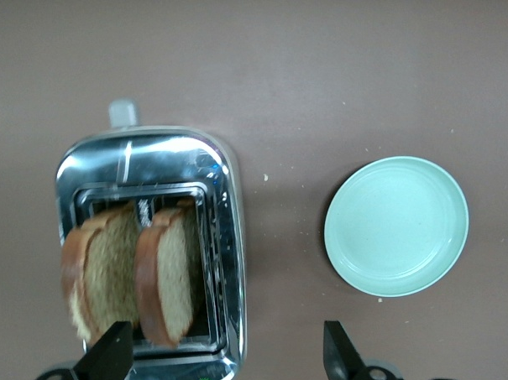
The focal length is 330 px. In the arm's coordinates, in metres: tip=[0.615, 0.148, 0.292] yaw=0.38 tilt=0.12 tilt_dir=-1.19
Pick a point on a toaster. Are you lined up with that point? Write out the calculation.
Toaster: pixel (231, 251)
Going straight down, the gripper lands at: (237, 247)
Offset right in the picture ≈ -0.005 m
Offset up in the picture ≈ -0.002 m
Picture right, in the arm's axes = (cos(yaw), sin(yaw)) = (cos(0.38), sin(0.38)) = (0.929, 0.371)
Picture up, in the arm's axes = (-sin(yaw), cos(yaw)) = (-0.371, 0.929)
Move = offset right · picture right + offset up · picture up = -0.005 · (0.929, 0.371) + (-0.002) · (-0.371, 0.929) = (-0.004, -0.004) m
Goal = tip + move = (0.615, 0.148) + (-0.004, -0.004) = (0.611, 0.144) m
Distance to move = √((-0.004)² + (-0.004)²) = 0.006 m
Lined up (within 0.02 m)? 0.006 < 0.02, so yes
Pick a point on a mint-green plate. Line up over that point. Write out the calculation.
Mint-green plate: pixel (397, 225)
Going straight down, the gripper lands at: (237, 247)
Offset right in the picture ≈ 0.220 m
Offset up in the picture ≈ -0.032 m (as if seen from straight overhead; perspective puts the point's pixel above the landing spot)
Picture right, in the arm's axes = (cos(yaw), sin(yaw)) = (cos(0.38), sin(0.38)) = (0.929, 0.371)
Picture up, in the arm's axes = (-sin(yaw), cos(yaw)) = (-0.371, 0.929)
Move = offset right · picture right + offset up · picture up = 0.220 · (0.929, 0.371) + (-0.032) · (-0.371, 0.929) = (0.216, 0.052) m
Goal = tip + move = (0.615, 0.148) + (0.216, 0.052) = (0.831, 0.200) m
Distance to move = √(0.216² + 0.052²) = 0.222 m
Lined up before the move (within 0.02 m)? 0.222 ≥ 0.02, so no
